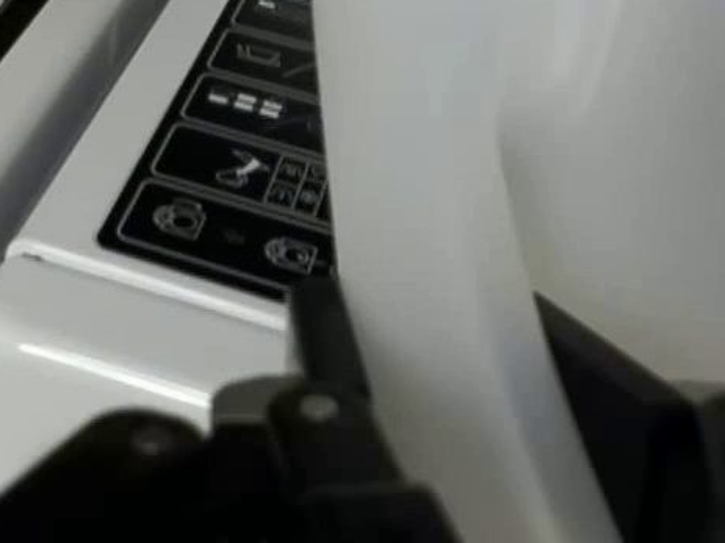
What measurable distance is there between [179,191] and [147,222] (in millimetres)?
22

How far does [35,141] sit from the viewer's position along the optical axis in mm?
429

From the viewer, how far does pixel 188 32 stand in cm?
49.9

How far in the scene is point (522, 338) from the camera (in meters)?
0.15

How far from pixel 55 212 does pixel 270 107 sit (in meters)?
0.11

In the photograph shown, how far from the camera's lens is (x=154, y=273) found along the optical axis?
383 mm

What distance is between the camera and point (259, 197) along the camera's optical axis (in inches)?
16.64

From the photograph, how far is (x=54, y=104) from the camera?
17.56 inches

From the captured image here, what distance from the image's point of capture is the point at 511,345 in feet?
0.49

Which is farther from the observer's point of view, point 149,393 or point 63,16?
point 63,16

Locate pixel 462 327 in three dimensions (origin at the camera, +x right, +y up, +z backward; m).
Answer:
(0.013, -0.007, -0.152)

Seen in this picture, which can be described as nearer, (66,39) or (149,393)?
(149,393)

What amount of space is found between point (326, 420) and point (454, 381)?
0.03m

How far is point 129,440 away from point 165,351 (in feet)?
0.80

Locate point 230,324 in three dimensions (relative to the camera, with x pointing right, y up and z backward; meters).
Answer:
(-0.043, -0.017, -0.375)

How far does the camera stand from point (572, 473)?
0.473 ft
